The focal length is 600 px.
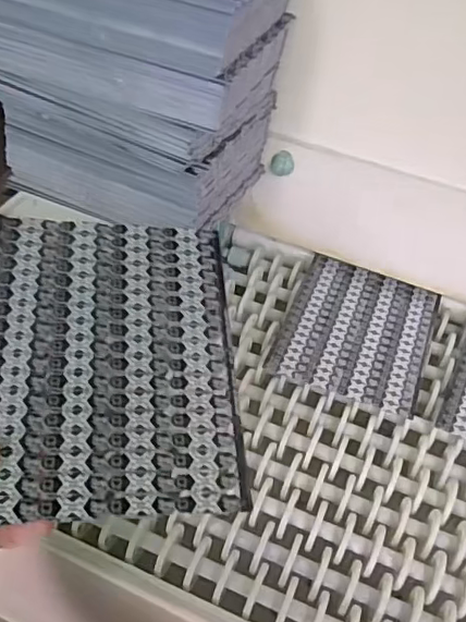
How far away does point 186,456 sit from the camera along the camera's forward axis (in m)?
0.31

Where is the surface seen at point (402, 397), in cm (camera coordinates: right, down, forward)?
(15.6, 8.0, 55.6)

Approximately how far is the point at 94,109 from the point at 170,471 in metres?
0.31

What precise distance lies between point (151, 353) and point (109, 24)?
251mm

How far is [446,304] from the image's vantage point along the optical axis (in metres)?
0.66

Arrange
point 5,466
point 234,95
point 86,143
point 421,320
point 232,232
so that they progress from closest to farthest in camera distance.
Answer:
point 5,466 → point 234,95 → point 86,143 → point 421,320 → point 232,232

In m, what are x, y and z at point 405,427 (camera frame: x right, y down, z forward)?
(0.156, 0.106, 0.543)

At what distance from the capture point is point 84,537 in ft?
1.52

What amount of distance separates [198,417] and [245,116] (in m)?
0.30

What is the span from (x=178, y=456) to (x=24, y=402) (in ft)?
0.28

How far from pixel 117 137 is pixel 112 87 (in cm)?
4.0

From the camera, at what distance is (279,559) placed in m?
0.46

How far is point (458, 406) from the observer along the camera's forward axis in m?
0.56

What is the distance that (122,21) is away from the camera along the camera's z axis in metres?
0.44

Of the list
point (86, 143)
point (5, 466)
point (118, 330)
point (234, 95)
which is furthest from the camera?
point (86, 143)

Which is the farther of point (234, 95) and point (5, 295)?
point (234, 95)

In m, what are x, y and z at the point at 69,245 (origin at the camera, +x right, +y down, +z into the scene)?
(-0.103, -0.041, 0.384)

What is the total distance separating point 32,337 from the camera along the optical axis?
0.34 metres

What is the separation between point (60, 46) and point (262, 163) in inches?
8.94

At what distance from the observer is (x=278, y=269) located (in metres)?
0.69

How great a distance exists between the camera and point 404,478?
1.672 feet

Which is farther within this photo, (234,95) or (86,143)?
(86,143)

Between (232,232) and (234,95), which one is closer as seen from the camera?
(234,95)
